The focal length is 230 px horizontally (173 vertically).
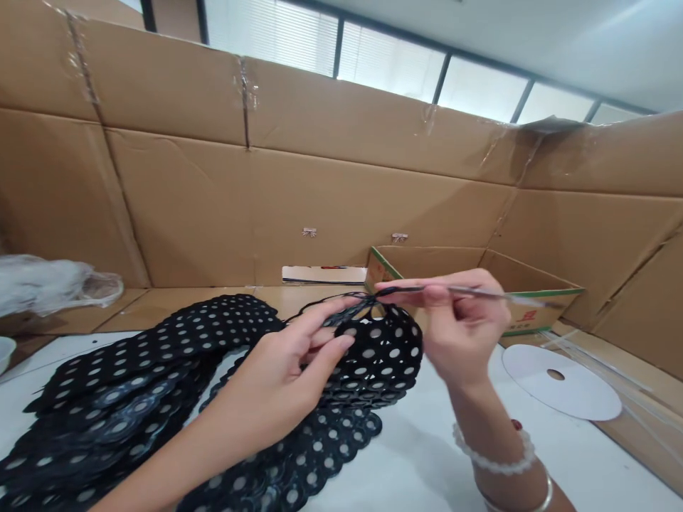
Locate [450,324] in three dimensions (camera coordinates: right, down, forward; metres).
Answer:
(0.076, 0.063, 0.153)

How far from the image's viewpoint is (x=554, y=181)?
1.651 ft

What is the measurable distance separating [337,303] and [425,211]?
53.8cm

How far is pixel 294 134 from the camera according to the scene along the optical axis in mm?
457

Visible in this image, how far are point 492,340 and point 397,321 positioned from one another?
74 mm

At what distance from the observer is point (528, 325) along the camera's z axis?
494mm

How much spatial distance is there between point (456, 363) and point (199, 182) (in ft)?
1.852

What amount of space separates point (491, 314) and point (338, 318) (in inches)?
4.25

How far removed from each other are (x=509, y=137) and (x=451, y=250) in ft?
1.318

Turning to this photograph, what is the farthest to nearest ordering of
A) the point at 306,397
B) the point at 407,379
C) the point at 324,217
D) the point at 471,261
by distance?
the point at 471,261
the point at 324,217
the point at 407,379
the point at 306,397

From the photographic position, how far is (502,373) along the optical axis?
41.1cm

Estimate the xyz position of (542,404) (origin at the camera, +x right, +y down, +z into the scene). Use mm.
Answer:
(330, 325, 351)

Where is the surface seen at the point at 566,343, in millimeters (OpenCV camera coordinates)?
(533, 275, 495)

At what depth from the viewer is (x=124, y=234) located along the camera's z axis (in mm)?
522

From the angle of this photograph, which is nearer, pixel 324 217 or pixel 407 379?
pixel 407 379

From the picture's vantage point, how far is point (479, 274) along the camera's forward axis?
0.145 meters

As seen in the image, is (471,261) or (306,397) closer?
(306,397)

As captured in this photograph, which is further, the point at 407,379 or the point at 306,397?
the point at 407,379

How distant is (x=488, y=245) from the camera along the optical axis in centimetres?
68.6

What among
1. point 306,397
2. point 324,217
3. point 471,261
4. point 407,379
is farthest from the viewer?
point 471,261

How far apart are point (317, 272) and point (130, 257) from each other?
445mm

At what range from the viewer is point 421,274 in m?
0.697

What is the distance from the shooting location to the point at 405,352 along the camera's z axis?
0.652 feet
